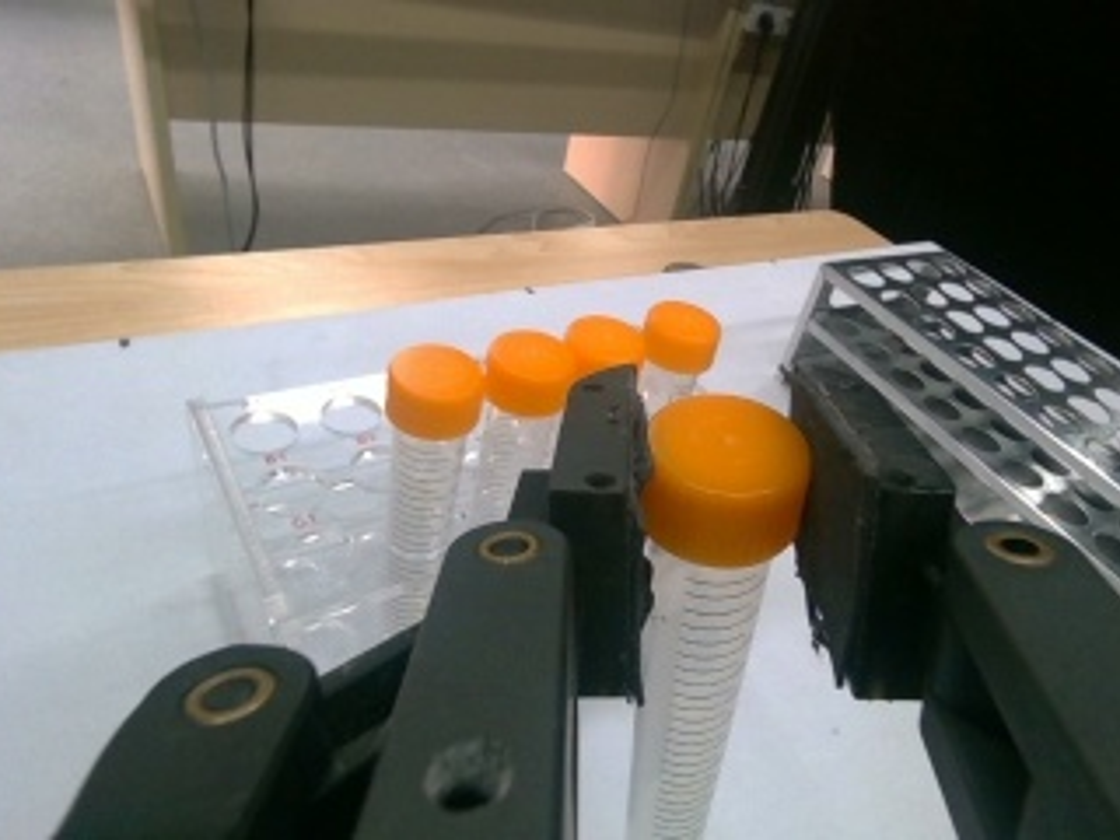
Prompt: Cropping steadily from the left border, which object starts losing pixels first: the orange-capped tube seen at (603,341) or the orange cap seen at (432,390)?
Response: the orange cap

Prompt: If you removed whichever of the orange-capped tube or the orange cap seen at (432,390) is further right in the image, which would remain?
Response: the orange cap

